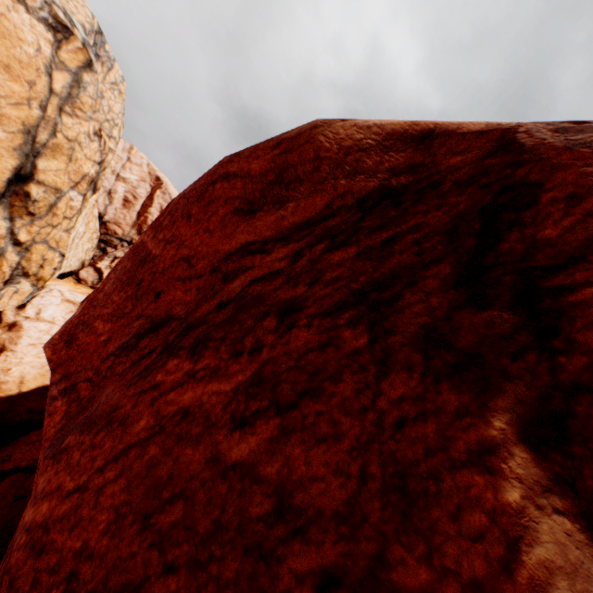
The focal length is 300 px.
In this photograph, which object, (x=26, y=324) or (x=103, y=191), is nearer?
(x=26, y=324)

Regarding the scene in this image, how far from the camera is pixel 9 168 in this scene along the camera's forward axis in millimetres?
15125

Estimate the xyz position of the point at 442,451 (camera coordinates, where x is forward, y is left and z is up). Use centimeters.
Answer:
(141, -69, -74)

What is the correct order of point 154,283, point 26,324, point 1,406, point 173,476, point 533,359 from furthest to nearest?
point 26,324
point 1,406
point 154,283
point 173,476
point 533,359

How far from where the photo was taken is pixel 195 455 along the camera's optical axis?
1.98 metres

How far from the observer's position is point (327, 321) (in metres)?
2.07

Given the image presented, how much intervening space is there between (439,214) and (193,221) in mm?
2363

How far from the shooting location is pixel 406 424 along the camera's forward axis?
5.04ft

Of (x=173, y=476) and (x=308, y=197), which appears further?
(x=308, y=197)

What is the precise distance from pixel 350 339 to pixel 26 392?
22199 mm

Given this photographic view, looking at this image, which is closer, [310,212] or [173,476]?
[173,476]

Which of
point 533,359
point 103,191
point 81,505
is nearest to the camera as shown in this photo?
point 533,359

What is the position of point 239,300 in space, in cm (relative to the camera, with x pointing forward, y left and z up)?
(253, 49, -4)

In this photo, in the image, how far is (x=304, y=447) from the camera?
1.66 m

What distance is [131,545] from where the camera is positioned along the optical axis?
6.07 feet

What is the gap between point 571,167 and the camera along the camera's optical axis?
2.17 metres

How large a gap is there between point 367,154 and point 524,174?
1300 millimetres

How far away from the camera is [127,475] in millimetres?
2125

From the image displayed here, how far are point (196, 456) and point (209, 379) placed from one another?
1.69 feet

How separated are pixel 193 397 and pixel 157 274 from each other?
153 centimetres

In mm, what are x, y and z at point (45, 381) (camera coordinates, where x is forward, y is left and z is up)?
(17594, 14872, -5031)

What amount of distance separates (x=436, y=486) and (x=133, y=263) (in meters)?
3.68

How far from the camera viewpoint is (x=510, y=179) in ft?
7.74
